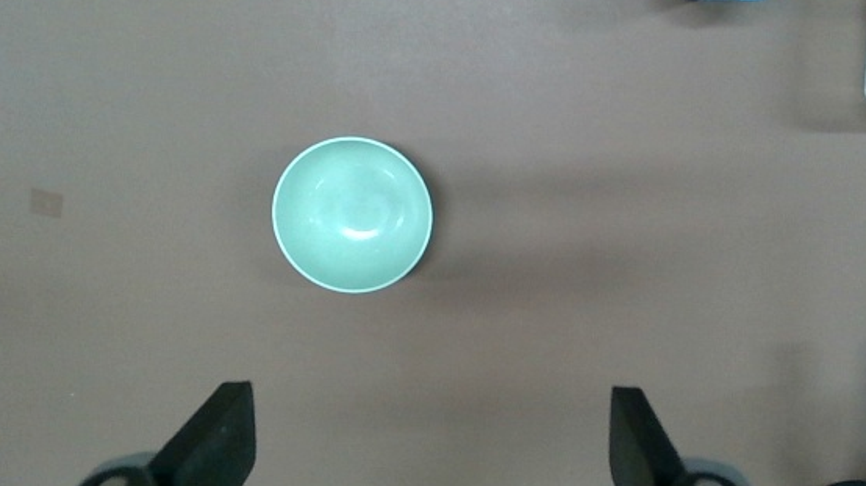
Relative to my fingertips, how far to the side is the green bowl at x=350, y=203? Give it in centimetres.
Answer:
That's 10.1 centimetres left.
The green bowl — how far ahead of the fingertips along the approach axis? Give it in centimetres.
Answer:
39.3 centimetres.
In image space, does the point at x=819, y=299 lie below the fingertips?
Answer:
No.
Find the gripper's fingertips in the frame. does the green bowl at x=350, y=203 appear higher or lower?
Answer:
The green bowl at x=350, y=203 is higher in the frame.
